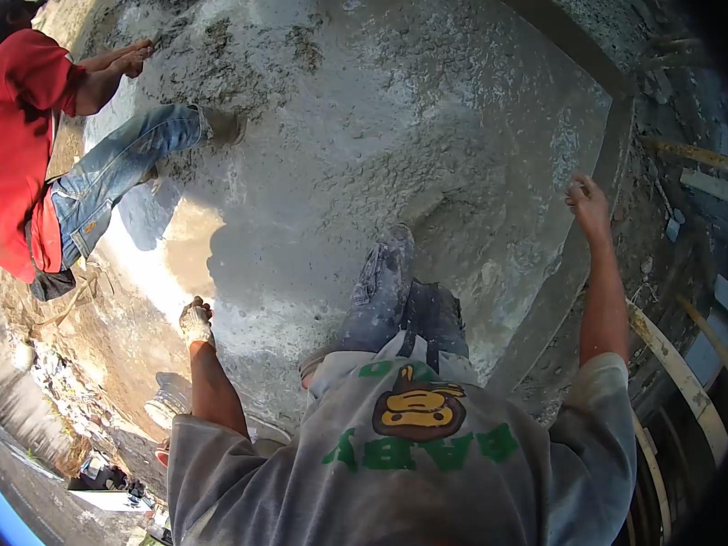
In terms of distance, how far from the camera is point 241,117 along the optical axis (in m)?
0.889

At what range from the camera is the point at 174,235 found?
3.896 feet

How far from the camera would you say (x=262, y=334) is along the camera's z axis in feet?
4.530

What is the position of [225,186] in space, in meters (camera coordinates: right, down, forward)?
(-0.589, -0.371, 1.059)

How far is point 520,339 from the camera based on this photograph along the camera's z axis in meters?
1.139

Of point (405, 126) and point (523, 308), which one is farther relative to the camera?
point (523, 308)

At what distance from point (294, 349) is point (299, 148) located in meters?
0.974

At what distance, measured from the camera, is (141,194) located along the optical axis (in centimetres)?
111.7

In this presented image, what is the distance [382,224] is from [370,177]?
0.623 ft

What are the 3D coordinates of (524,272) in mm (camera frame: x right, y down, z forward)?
(729, 2, 1118)

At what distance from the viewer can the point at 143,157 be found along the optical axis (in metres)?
0.486

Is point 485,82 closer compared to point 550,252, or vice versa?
point 485,82

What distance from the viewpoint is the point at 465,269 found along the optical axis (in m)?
1.146

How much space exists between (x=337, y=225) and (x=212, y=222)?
0.585 meters

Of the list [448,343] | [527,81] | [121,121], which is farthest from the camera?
[121,121]

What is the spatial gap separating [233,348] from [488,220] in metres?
1.469

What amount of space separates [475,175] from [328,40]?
0.741 meters

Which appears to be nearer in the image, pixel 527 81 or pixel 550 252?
pixel 527 81

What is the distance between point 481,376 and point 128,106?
2.486 metres

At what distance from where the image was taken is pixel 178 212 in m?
1.140

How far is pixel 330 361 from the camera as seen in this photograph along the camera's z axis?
496 mm

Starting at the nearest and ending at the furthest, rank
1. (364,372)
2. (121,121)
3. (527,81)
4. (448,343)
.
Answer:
(364,372)
(448,343)
(527,81)
(121,121)

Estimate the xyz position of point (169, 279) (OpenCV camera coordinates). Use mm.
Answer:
(-1114, 43, 1338)
